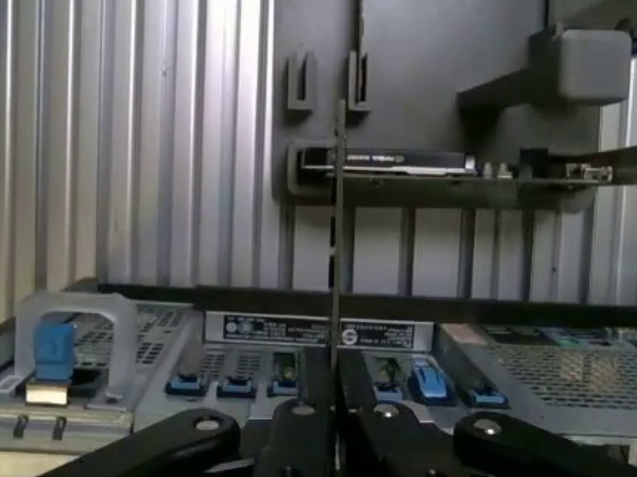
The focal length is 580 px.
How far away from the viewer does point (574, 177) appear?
1.022 ft

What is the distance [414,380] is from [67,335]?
0.477 feet

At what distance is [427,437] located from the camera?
100 mm

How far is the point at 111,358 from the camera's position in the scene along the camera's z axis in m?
0.239

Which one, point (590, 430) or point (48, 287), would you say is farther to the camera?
point (48, 287)

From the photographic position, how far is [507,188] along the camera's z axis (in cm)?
38.0

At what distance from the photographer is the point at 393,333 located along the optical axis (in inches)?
14.70

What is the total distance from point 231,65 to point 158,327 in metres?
0.168

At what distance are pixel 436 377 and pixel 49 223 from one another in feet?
0.844

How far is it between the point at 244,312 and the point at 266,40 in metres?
0.173

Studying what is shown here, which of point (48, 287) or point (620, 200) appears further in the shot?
point (620, 200)

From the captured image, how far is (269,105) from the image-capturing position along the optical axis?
0.368m

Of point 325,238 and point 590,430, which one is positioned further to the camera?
point 325,238

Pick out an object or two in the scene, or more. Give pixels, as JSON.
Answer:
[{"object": "ram", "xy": [339, 238]}]

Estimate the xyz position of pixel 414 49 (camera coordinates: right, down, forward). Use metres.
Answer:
(0.060, -0.119, 0.363)

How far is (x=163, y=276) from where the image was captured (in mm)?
375

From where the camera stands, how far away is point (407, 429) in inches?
4.09

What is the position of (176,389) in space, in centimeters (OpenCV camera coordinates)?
(-5.7, 6.0, 23.4)
